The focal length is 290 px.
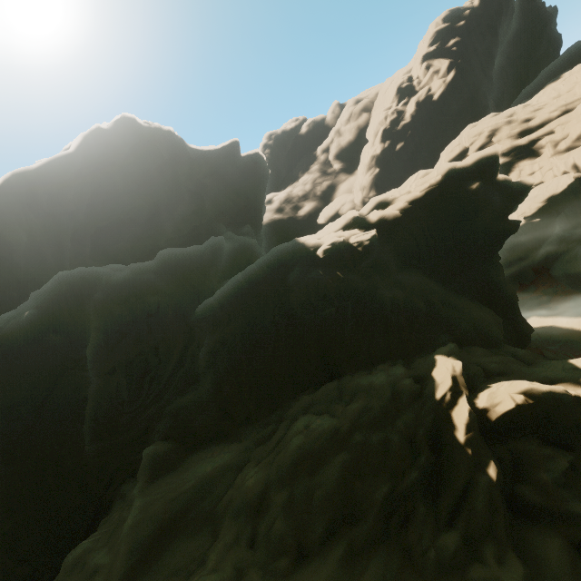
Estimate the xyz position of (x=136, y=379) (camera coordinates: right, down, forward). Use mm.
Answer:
(-9352, 5435, 17656)

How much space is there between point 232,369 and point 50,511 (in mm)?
13401

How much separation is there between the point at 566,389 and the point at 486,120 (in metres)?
48.8

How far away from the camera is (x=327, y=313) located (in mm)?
19406

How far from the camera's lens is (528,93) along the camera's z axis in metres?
49.9

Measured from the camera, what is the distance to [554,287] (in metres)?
33.0

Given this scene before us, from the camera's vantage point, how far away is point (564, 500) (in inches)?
384

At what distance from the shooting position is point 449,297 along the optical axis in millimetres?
19625

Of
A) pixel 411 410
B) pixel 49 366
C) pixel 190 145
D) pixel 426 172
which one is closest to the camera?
pixel 411 410

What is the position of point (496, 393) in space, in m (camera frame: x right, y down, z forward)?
(8.33, 4.17, 11.77)

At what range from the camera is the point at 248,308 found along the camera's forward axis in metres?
20.1

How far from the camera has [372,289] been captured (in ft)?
60.4

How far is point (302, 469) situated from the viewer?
1236 cm

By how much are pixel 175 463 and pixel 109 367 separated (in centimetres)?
688

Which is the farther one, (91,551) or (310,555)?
(91,551)

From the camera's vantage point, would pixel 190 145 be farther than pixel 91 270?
Yes

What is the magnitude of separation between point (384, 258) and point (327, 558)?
54.7 feet

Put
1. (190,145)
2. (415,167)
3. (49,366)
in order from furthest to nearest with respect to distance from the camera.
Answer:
(415,167)
(190,145)
(49,366)

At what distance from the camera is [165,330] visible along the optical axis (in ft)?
65.2

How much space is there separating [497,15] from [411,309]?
7439 centimetres

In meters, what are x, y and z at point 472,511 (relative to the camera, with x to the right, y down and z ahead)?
(5.92, 7.19, 9.45)

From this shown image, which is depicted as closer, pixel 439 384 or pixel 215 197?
pixel 439 384

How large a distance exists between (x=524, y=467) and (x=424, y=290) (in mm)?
11155
